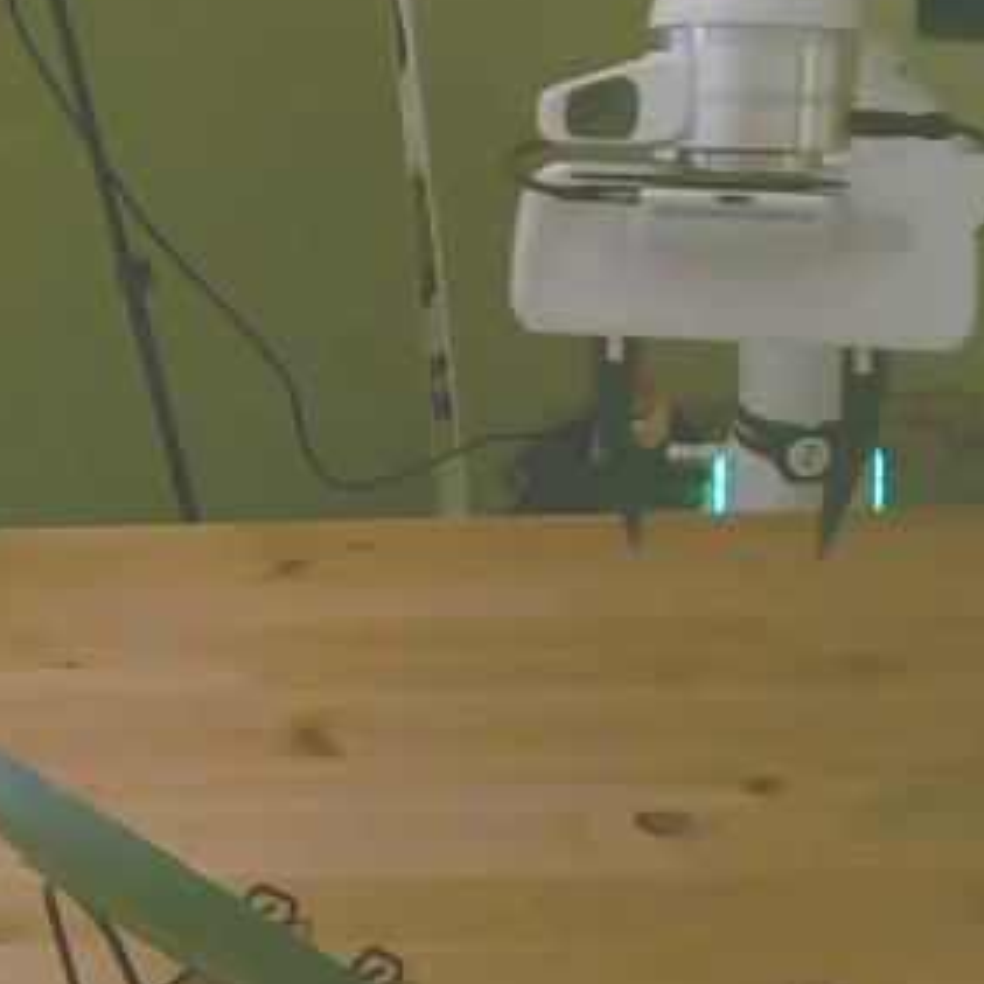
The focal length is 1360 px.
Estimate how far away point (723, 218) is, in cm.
57.4
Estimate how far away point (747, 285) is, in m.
0.578
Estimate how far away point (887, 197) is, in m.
0.557
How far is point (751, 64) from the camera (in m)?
0.526
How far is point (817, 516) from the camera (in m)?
0.613
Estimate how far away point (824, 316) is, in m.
0.577
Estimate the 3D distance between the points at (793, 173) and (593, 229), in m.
0.087
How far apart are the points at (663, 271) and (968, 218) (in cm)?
12.7
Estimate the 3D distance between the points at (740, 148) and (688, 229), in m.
0.048
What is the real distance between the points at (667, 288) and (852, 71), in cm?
11.3
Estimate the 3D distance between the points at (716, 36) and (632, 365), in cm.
14.1
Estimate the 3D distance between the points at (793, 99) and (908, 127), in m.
0.059
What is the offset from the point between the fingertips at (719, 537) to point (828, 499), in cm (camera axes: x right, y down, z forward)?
4.6, -1.6, -2.6
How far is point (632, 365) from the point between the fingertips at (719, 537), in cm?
9.1
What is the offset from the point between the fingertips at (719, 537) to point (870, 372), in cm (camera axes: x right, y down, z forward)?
6.1, -6.8, -4.7
